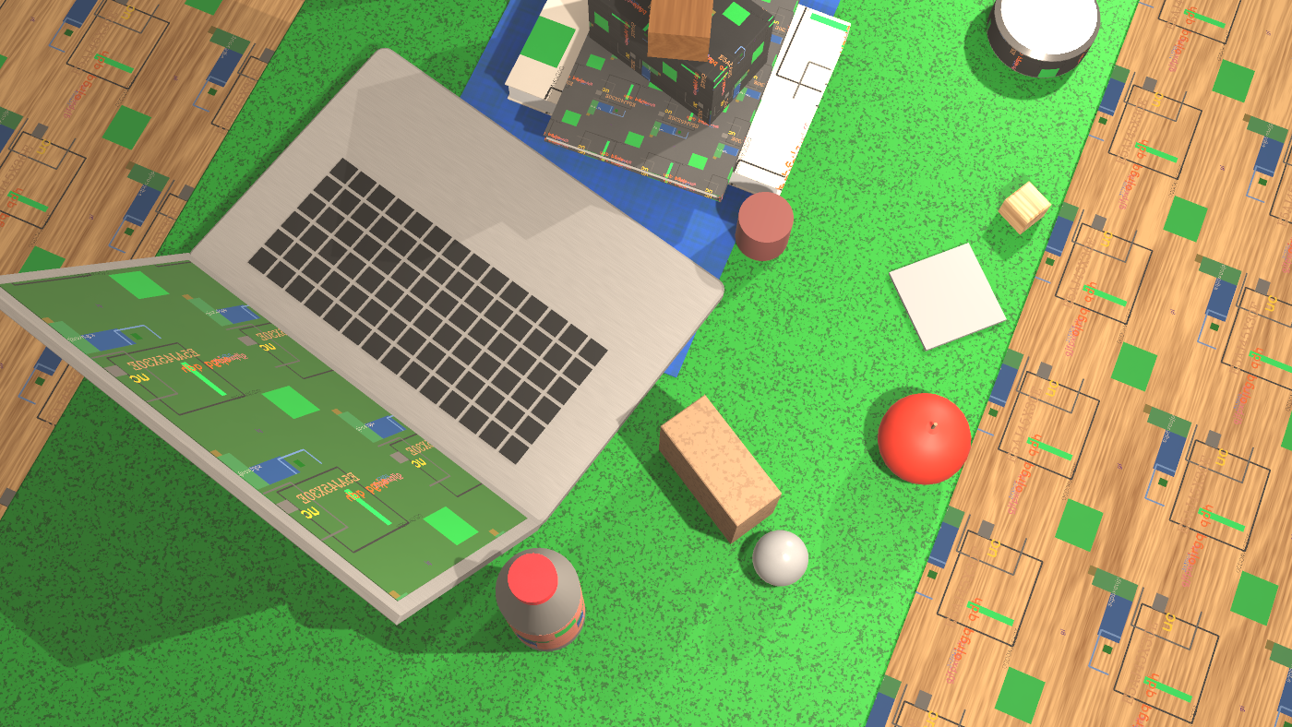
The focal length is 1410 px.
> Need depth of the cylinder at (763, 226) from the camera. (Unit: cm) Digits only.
106.5
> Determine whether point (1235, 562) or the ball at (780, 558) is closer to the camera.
ball at (780, 558)
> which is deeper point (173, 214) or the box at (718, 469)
point (173, 214)
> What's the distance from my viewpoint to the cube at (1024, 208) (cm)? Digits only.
108.6
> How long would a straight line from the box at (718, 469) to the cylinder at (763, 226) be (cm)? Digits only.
20.1
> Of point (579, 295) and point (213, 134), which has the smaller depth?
point (579, 295)
